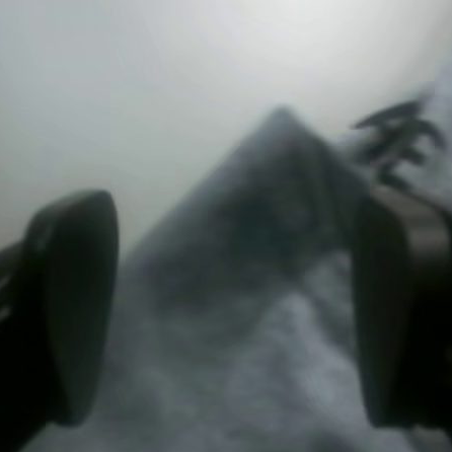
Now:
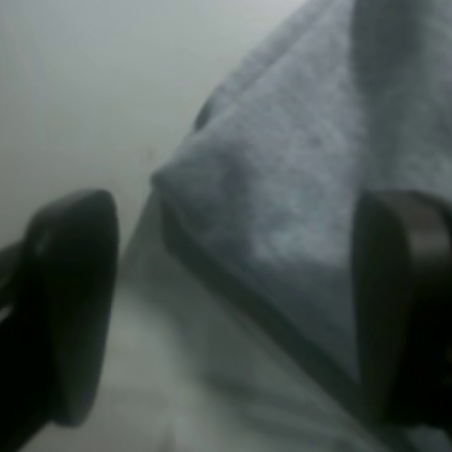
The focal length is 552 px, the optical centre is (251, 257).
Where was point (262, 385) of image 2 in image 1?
out of view
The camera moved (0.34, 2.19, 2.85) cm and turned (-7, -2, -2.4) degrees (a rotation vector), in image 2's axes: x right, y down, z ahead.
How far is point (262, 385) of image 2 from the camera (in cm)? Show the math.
Same point in image 1: out of view, so can't triangulate
Depth by eye ≈ 16.7 cm
